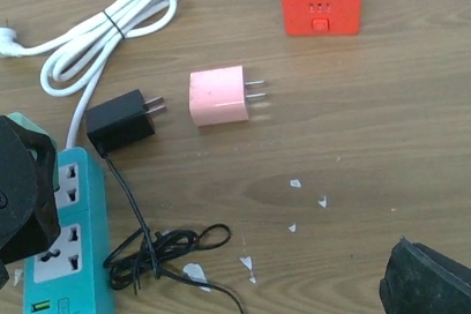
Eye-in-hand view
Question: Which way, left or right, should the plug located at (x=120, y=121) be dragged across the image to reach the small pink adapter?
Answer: right

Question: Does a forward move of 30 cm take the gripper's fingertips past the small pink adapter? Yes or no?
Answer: yes

